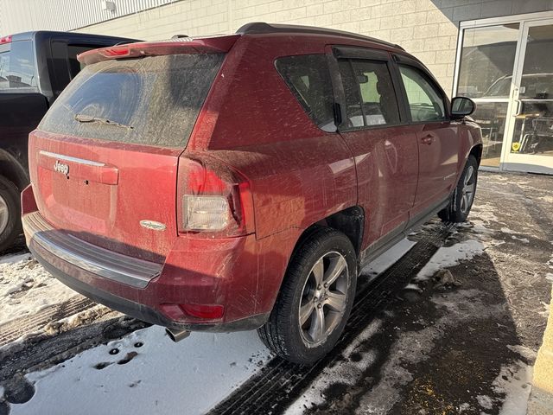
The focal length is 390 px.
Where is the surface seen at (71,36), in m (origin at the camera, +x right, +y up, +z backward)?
(-2.21, 1.84, -4.20)

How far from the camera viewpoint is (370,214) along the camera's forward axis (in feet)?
8.41

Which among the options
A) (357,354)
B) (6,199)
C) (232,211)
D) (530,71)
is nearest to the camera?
(232,211)

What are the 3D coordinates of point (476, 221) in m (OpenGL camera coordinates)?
(2.54, -0.18, -4.96)

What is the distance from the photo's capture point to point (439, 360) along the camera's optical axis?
7.83 feet

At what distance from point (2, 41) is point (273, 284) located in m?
4.51

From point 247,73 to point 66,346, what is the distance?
2.00 metres

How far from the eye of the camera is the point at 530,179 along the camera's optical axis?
739 centimetres

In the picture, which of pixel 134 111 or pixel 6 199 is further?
pixel 6 199

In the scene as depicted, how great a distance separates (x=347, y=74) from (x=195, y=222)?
1490mm

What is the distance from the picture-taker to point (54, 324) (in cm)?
265

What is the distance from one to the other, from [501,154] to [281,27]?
24.5ft

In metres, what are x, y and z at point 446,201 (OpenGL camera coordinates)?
(1.84, 0.06, -4.23)

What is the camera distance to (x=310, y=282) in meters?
2.27

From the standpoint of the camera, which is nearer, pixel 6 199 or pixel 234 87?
pixel 234 87

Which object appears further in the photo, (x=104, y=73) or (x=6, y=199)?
(x=6, y=199)

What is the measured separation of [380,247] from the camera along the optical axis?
9.47 feet

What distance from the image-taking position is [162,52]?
1.97 meters

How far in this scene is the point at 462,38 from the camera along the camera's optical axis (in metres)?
7.70

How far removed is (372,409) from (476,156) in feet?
12.6

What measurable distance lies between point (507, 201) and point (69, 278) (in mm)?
5974

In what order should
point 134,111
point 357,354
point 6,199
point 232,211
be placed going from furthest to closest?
point 6,199, point 357,354, point 134,111, point 232,211

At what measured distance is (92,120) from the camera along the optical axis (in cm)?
212
